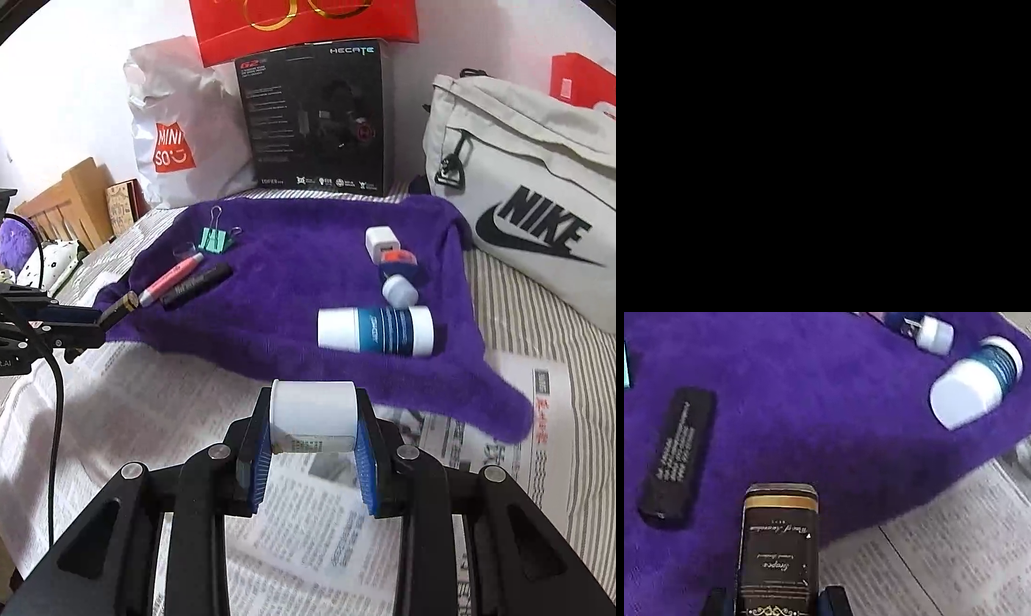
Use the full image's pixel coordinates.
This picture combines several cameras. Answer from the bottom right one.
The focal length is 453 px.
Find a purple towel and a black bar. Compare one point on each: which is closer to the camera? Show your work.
Purple towel: pixel (782, 360), depth ≈ 26.6 cm
Black bar: pixel (679, 466), depth ≈ 19.7 cm
Compare the depths: 19.7 < 26.6
Answer: black bar
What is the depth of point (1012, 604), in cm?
19.3
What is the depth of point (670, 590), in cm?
14.4
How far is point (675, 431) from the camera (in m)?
0.208
